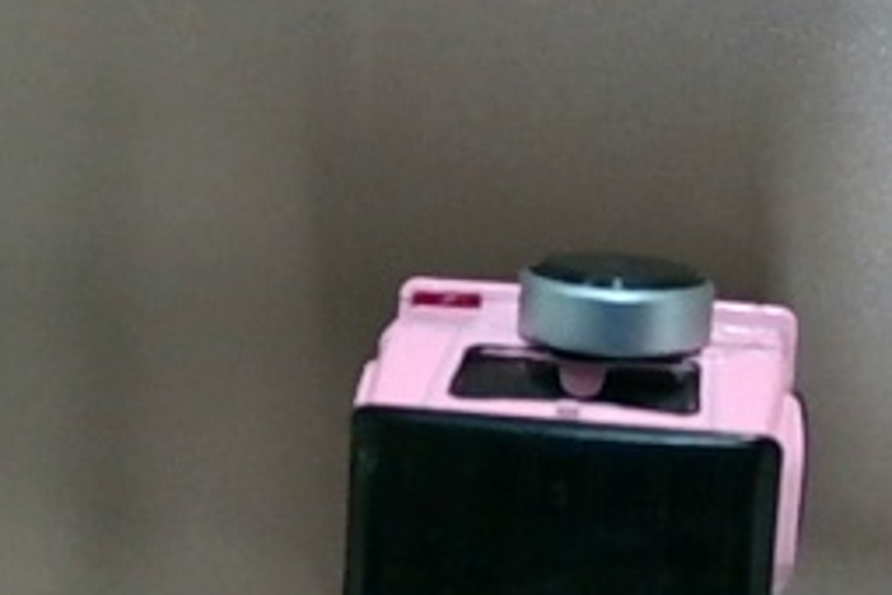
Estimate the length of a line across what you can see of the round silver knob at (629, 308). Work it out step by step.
Actual size ~ 2.0 cm
Edge pixels: (519, 308), (711, 308)
Size in pixels = 711 - 519 = 192 px
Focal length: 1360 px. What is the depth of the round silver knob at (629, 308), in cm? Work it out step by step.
Distance = focal length * actual size / size in pixels = 1360 * 2.0 / 192 = 14.2 cm
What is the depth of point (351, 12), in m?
0.17
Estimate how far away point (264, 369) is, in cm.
18.1
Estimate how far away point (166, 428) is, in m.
0.18
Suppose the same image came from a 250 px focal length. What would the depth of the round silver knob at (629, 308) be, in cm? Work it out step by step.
Distance = focal length * actual size / size in pixels = 250 * 2.0 / 192 = 2.6 cm
